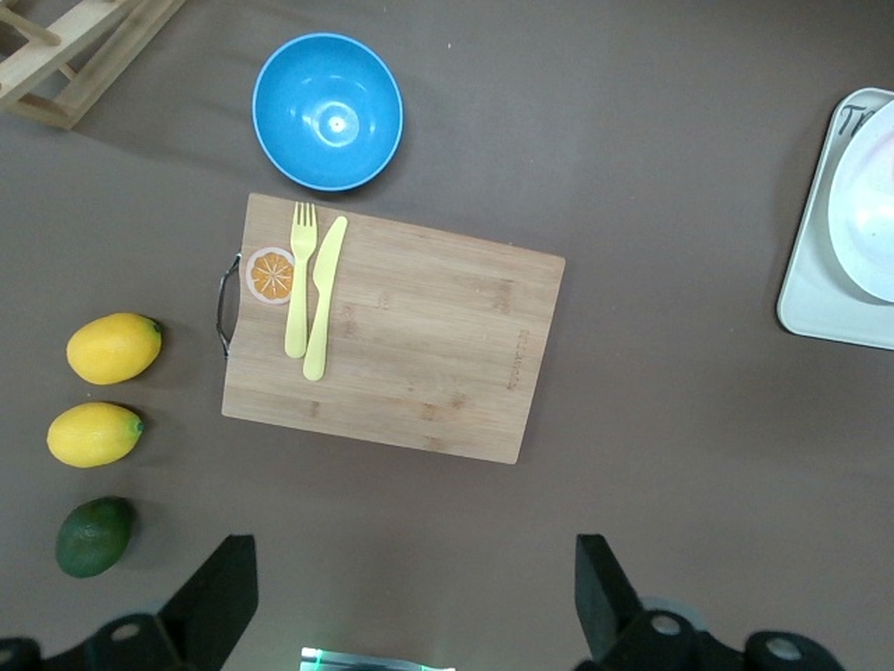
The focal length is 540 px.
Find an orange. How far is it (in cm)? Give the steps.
Position in the image: (271, 264)
Edge pixels: (266, 302), (272, 247)
Apparent size = sqrt((272 - 266)^2 + (302 - 247)^2) = 55 px
Physical size ≈ 5.6 cm
Depth = focal length * physical size / apparent size = 540 * 5.6 / 55 = 55.0 cm
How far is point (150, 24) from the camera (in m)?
0.497
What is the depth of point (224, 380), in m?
0.585
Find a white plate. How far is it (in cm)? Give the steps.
Position in the image: (861, 196)
Edge pixels: (861, 127), (861, 287)
Apparent size = 287 - 127 = 160 px
Physical size ≈ 17.3 cm
Depth = focal length * physical size / apparent size = 540 * 17.3 / 160 = 58.4 cm
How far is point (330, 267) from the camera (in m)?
0.555
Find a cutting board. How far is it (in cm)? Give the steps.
Position in the image: (442, 315)
Edge pixels: (238, 304), (541, 357)
Apparent size = sqrt((541 - 238)^2 + (357 - 304)^2) = 308 px
Physical size ≈ 32.6 cm
Depth = focal length * physical size / apparent size = 540 * 32.6 / 308 = 57.2 cm
